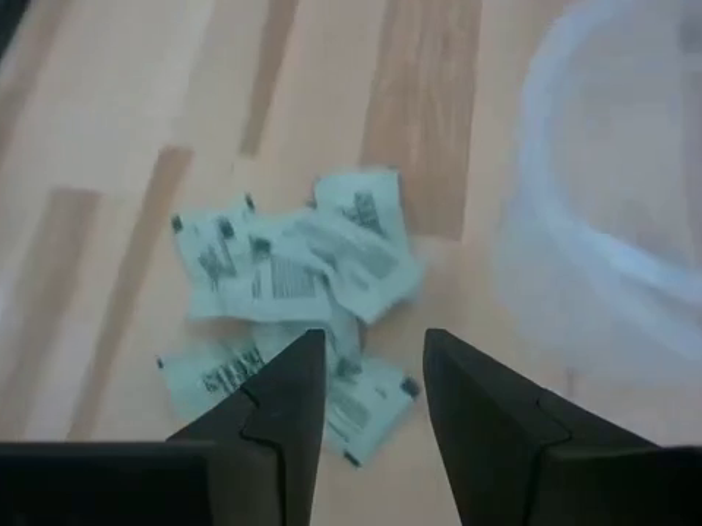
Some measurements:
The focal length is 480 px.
approach-axis distance from the gripper tips to the pale green packet seen at (x=373, y=395)	0.04 m
